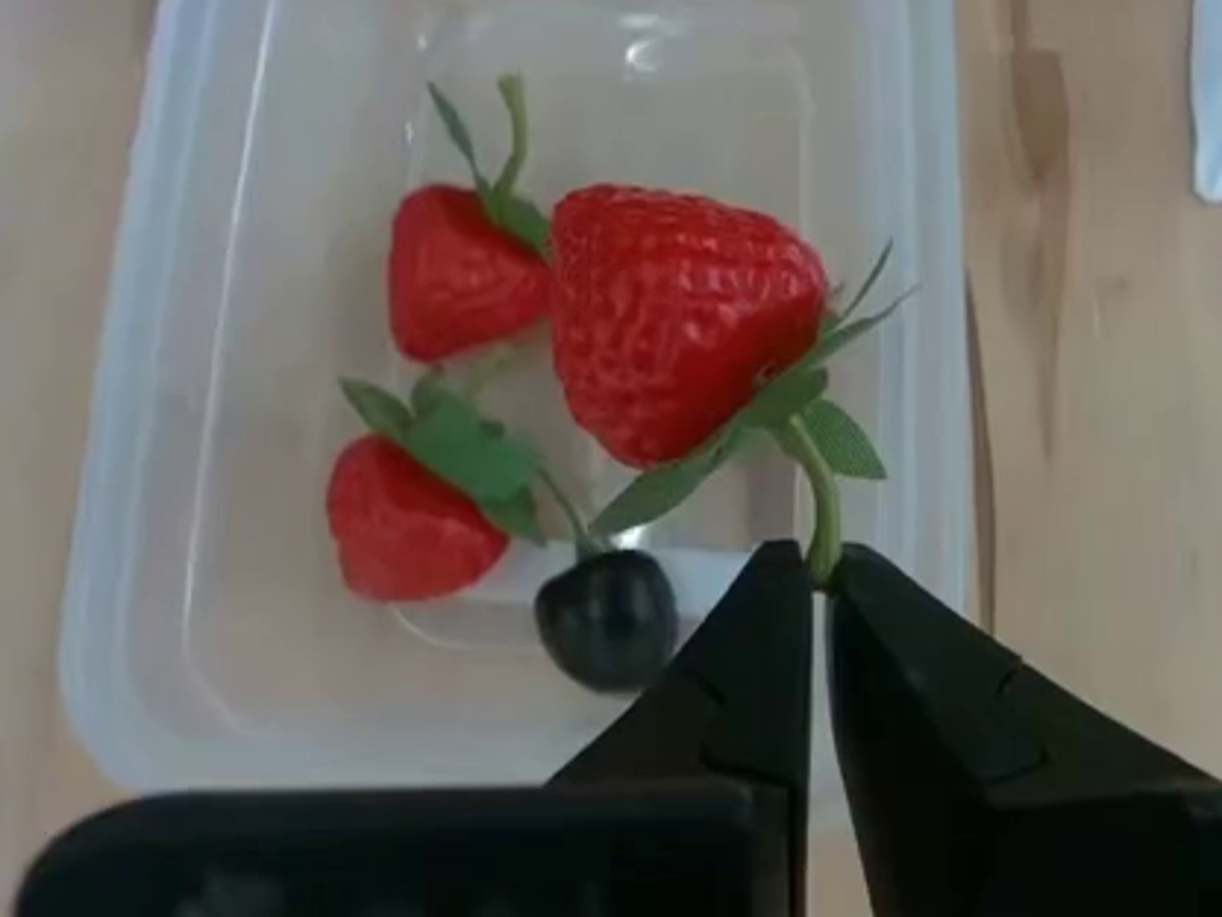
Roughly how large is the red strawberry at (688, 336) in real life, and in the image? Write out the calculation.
Physical size ~ 3.3 cm
Edge pixels: (688, 195), (688, 451)
Size in the image = 451 - 195 = 256 px
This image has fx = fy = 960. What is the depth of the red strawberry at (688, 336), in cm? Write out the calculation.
Depth = focal length * physical size / size in the image = 960 * 3.3 / 256 = 12.4 cm
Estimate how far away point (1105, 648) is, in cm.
17.4
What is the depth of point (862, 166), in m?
0.192
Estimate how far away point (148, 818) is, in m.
0.034
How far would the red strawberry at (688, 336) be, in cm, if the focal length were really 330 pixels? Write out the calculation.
Depth = focal length * physical size / size in the image = 330 * 3.3 / 256 = 4.3 cm
